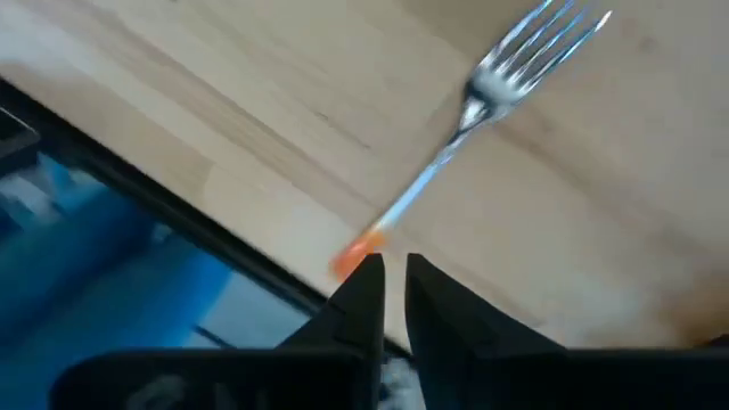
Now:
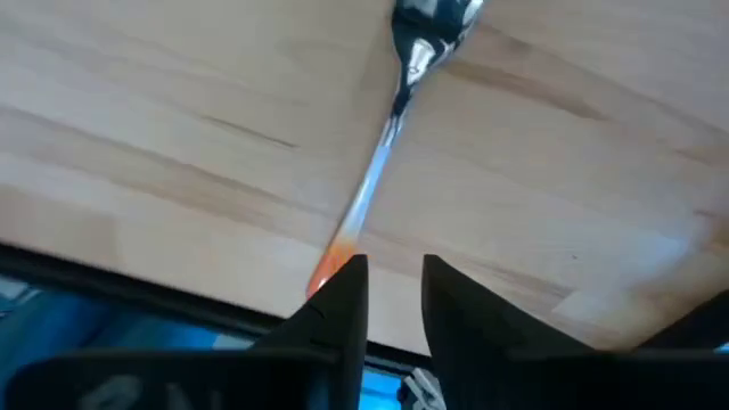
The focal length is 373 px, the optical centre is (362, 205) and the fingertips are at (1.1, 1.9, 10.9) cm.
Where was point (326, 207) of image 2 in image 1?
[372, 199]
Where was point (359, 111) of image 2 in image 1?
[420, 137]
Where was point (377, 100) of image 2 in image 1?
[437, 134]
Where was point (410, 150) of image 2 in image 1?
[450, 177]
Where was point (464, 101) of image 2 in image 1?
[499, 153]
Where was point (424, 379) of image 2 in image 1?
[396, 372]
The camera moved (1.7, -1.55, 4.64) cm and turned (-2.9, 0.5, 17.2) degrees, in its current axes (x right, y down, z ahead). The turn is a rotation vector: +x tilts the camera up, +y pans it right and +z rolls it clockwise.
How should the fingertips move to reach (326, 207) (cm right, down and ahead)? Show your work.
Same point in image 1: (372, 199)
Lens distortion: small
With the camera's turn undone = (372, 199) rotated by (2.9, -0.5, -17.2) degrees = (364, 178)
Shift in x = 364 - 326 = 38 px
Pixels from centre = 364 - 362 = 2 px
Depth = (focal length * move right - pixels from centre * move ahead) / shift = (373 * 1.7 - 2 * 4.64) / 38 = (634.1 - 9.28) / 38 = 624.82 / 38 = 16.4 cm
Right of the camera = (x - centre x) * depth / focal length = (326 - 362) * 16.4 / 373 = -1.6 cm
Down from the camera = (y - centre y) * depth / focal length = (207 - 205) * 16.4 / 373 = 0.1 cm
Offset = (right, down, depth) - fingertips = (-1.6, 0.1, 16.4) - (1.1, 1.9, 10.9) = (-2.7, -1.8, 5.5) cm
Would closing now pinch that exact spot? no
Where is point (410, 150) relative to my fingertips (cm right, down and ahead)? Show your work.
Same point in image 1: (450, 177)
Lens distortion: small
With the camera's turn undone = (450, 177) rotated by (2.9, -0.5, -17.2) degrees = (432, 134)
Shift in x = 432 - 410 = 22 px
Pixels from centre = 432 - 362 = 70 px
Depth = (focal length * move right - pixels from centre * move ahead) / shift = (373 * 1.7 - 70 * 4.64) / 22 = (634.1 - 324.8) / 22 = 309.3 / 22 = 14.1 cm
Right of the camera = (x - centre x) * depth / focal length = (410 - 362) * 14.1 / 373 = 1.8 cm
Down from the camera = (y - centre y) * depth / focal length = (150 - 205) * 14.1 / 373 = -2.1 cm
Offset = (right, down, depth) - fingertips = (1.8, -2.1, 14.1) - (1.1, 1.9, 10.9) = (0.7, -4.0, 3.2) cm
Would closing now pinch that exact spot? no
